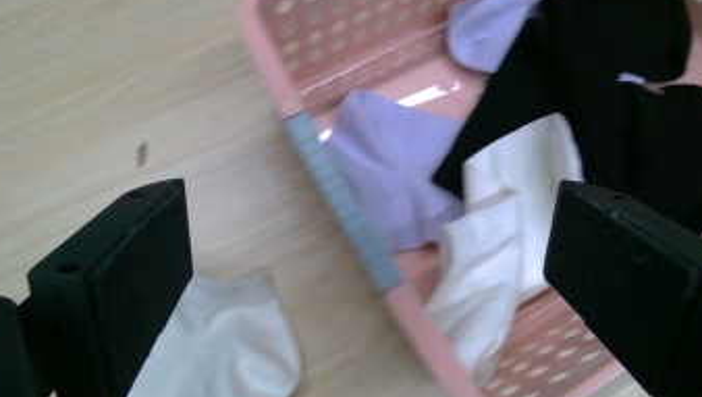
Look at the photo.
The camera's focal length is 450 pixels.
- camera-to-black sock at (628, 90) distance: 0.27 m.
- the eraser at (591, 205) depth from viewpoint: Not in the image.
